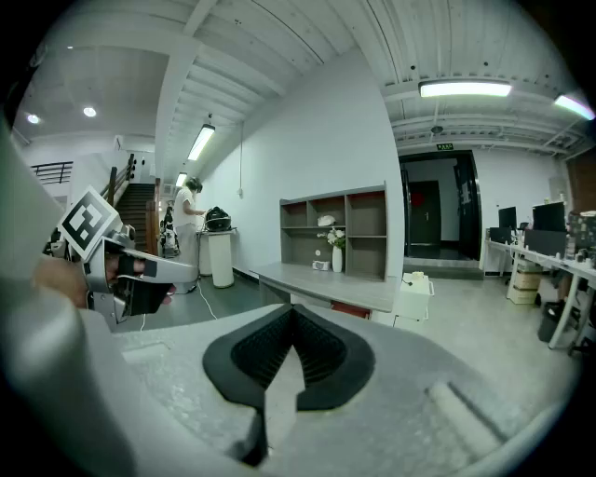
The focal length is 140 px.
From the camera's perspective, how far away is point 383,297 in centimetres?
56.2

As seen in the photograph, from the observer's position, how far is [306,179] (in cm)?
117.8

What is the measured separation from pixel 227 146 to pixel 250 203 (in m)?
1.520

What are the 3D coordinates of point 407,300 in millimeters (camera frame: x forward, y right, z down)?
(875, 874, 497)

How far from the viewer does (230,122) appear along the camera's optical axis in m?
1.886

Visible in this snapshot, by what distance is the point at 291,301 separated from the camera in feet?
4.388

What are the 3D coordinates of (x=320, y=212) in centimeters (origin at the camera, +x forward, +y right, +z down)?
(111.0, 20.0, -19.6)

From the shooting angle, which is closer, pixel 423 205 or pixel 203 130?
pixel 203 130

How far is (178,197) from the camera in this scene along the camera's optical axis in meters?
1.690

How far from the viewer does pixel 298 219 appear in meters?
1.262

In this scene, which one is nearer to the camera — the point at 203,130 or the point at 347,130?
the point at 347,130

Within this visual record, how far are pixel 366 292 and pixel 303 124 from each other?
1.493 m

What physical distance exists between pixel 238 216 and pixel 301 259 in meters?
1.269

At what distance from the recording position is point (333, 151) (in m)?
0.988

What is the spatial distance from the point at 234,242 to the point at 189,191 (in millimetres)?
1062

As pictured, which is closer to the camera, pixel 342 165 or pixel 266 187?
pixel 342 165

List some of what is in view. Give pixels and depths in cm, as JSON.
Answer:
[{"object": "person", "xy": [190, 211], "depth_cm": 172.3}]

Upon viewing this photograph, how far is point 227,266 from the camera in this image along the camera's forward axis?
175.0 centimetres
